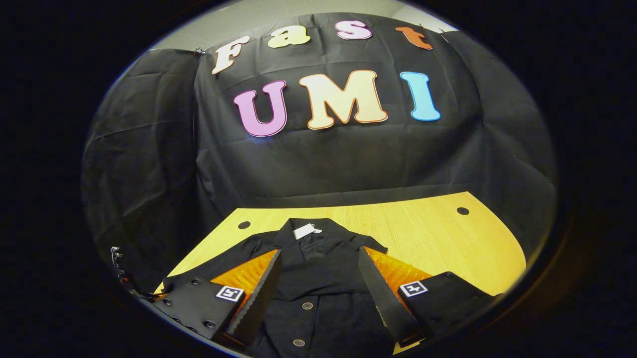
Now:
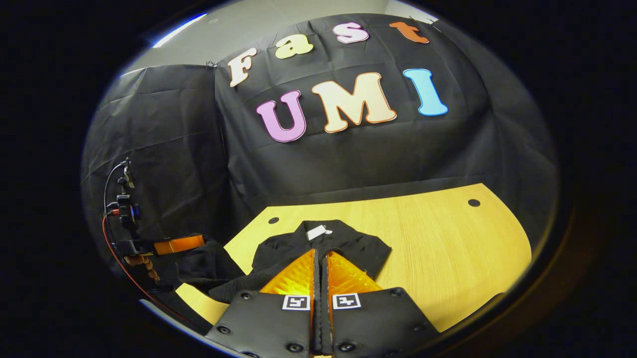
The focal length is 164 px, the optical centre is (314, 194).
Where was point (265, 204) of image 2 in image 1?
[234, 205]
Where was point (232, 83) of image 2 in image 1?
[214, 70]
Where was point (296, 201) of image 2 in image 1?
[269, 203]
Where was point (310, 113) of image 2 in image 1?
[294, 107]
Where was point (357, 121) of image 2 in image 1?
[345, 119]
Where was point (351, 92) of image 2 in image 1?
[342, 88]
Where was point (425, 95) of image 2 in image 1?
[420, 99]
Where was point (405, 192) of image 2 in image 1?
[388, 197]
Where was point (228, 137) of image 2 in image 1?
[200, 128]
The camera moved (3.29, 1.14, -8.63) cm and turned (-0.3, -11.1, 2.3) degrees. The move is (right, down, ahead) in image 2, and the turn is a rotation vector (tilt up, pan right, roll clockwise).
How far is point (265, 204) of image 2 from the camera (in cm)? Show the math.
In image 1: (234, 205)
Lens distortion: too large to triangulate
Depth by eye ≈ 106.4 cm
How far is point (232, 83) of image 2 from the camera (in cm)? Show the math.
In image 1: (214, 70)
Lens distortion: too large to triangulate
Depth by eye ≈ 71.4 cm
